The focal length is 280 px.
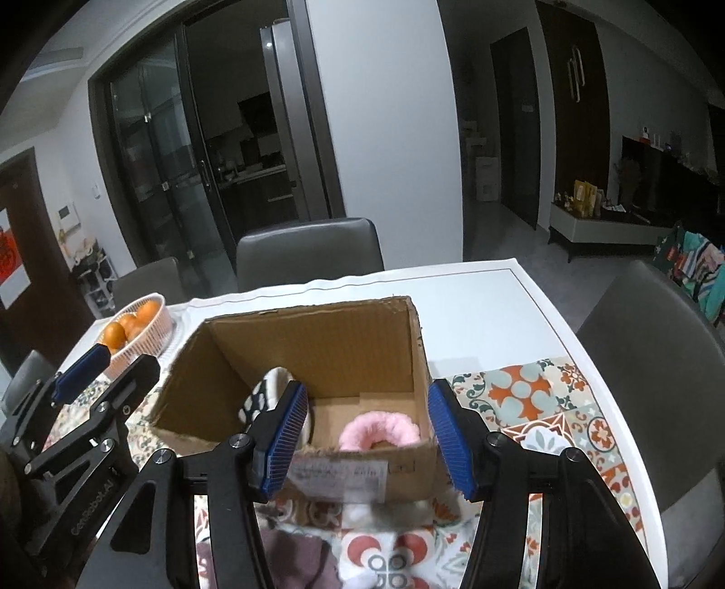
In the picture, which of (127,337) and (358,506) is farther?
(127,337)

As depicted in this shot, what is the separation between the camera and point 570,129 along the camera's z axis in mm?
1431

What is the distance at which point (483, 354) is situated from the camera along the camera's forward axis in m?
0.372

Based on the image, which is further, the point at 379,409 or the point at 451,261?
the point at 451,261

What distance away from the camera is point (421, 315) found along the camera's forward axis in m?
0.463

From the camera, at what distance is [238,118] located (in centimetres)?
255.5

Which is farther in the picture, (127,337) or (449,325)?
(127,337)

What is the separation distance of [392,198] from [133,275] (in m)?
1.144

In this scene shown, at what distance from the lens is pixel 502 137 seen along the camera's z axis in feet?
8.246

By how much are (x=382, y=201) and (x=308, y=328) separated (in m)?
1.149

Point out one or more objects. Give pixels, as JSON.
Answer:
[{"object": "pink fluffy ring", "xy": [379, 433]}]

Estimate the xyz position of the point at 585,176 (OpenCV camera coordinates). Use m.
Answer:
(1.898, -1.180, 1.643)

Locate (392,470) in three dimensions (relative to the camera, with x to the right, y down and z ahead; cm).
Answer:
(1.6, 10.2, 15.8)

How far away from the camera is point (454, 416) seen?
0.094 meters

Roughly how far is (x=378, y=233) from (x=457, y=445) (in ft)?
4.487

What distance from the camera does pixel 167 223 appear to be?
1.432 metres

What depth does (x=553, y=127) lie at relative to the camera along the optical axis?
151.3cm

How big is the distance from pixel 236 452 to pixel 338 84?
4.439 feet
